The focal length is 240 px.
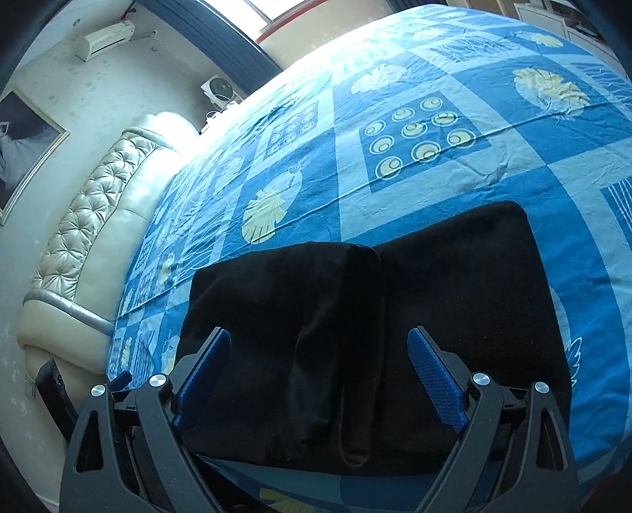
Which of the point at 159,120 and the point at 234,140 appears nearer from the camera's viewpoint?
the point at 234,140

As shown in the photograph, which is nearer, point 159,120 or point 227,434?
point 227,434

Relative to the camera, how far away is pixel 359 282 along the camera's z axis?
0.144 metres

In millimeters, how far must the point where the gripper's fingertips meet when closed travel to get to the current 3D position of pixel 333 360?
24

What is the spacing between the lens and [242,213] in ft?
1.326

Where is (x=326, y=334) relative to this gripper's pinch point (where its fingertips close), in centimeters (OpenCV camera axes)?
(0.3, 0.6, 1.4)

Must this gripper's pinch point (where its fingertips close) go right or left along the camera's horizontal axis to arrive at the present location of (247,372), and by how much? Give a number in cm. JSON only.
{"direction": "left", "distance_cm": 5.8}

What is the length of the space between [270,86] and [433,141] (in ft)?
3.951

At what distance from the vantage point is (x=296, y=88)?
66.5cm

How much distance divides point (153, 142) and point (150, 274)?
1185 mm

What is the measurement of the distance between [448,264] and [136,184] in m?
1.600

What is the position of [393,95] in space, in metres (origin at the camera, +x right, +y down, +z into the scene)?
(0.122, -0.279, 0.312)

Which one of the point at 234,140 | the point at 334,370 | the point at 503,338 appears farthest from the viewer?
the point at 234,140

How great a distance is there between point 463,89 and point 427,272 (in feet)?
0.986

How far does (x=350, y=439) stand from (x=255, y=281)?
5.34 inches

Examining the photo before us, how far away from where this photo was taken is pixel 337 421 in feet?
0.390

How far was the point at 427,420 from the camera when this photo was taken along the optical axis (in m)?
0.101

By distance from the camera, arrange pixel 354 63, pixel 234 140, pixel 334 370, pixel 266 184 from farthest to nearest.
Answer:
pixel 234 140 → pixel 354 63 → pixel 266 184 → pixel 334 370

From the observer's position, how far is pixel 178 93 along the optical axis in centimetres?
175.9

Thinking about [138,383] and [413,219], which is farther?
[138,383]

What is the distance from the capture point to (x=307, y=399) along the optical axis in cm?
13.3

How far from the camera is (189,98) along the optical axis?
6.140 ft

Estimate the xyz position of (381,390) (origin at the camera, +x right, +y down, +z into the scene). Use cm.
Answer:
(3.6, 7.2, 12.4)

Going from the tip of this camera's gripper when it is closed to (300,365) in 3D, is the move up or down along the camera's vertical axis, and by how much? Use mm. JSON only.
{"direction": "down", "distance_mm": 29}

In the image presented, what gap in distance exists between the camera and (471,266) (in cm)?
11.9

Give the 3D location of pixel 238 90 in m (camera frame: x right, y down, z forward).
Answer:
(-0.960, -2.086, 2.223)
